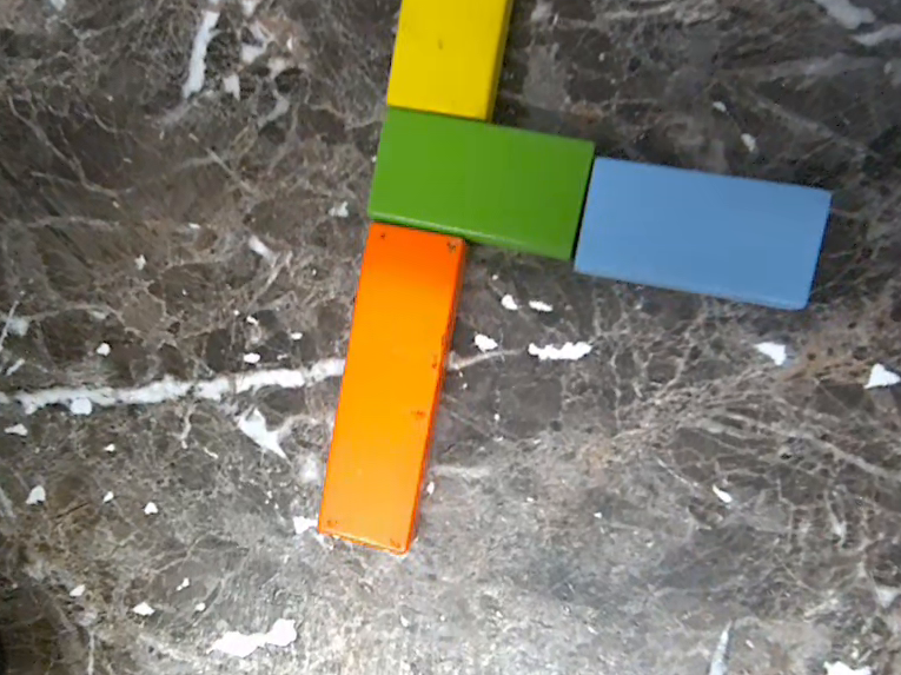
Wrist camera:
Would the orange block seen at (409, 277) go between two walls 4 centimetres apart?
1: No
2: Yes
2
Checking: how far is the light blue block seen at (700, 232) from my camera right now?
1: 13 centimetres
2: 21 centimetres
2
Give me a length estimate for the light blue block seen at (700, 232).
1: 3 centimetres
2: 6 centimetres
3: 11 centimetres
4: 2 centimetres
2
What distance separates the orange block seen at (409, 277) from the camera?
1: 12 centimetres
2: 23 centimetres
2
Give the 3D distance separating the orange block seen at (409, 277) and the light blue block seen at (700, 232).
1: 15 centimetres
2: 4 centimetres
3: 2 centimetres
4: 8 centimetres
4
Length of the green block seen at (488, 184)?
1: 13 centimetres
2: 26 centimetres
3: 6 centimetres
3
